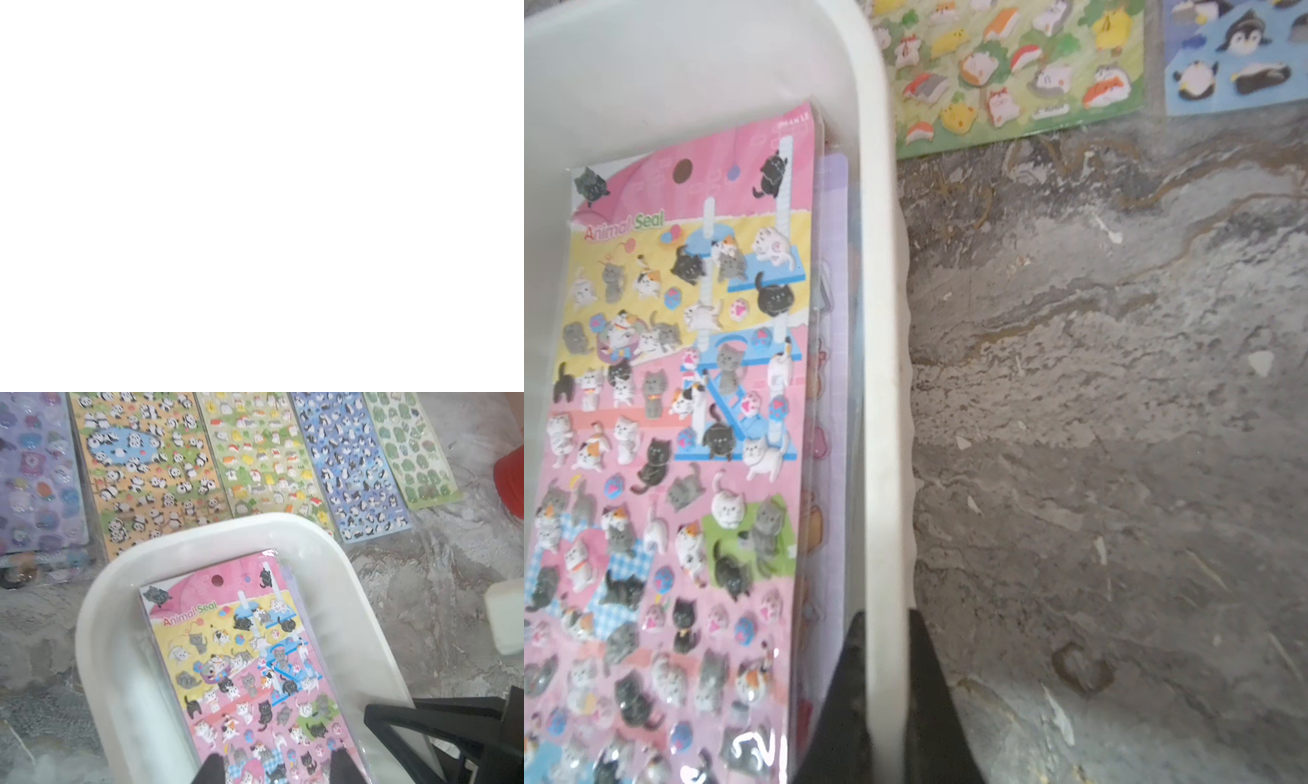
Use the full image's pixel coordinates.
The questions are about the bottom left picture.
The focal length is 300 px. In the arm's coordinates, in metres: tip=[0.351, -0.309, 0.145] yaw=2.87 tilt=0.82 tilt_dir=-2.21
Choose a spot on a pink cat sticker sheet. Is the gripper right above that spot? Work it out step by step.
Pink cat sticker sheet: at (227, 663)
Spot straight below the gripper: (222, 727)
Gap right in the image ≈ 0.001 m
Gap up in the image ≈ 0.034 m
Image right, in the arm's axes = (cos(yaw), sin(yaw)) = (cos(2.87), sin(2.87)) = (-0.963, 0.268)
Image up, in the arm's axes = (-sin(yaw), cos(yaw)) = (-0.268, -0.963)
Move = gap right * image right + gap up * image up = 0.001 * (-0.963, 0.268) + 0.034 * (-0.268, -0.963) = (-0.010, -0.032) m
New position = tip + move = (0.351, -0.309) + (-0.010, -0.032) = (0.341, -0.341) m
Distance to move = sqrt((-0.010)^2 + (-0.032)^2) = 0.034 m
Lined up (within 0.02 m)? 0.034 >= 0.02, so no
